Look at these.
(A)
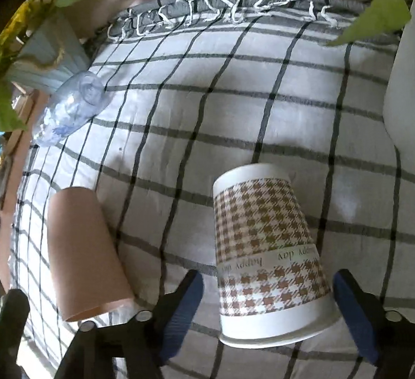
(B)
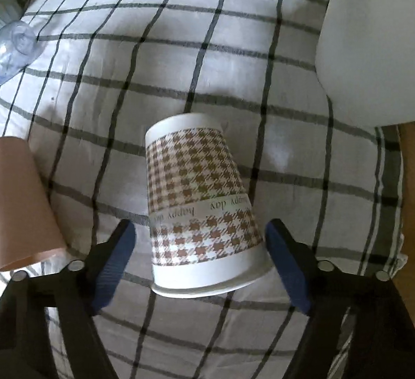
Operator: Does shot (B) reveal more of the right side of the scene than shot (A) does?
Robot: yes
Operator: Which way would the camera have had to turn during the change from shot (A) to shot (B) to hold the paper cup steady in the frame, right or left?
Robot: left
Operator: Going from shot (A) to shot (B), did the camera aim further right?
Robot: yes
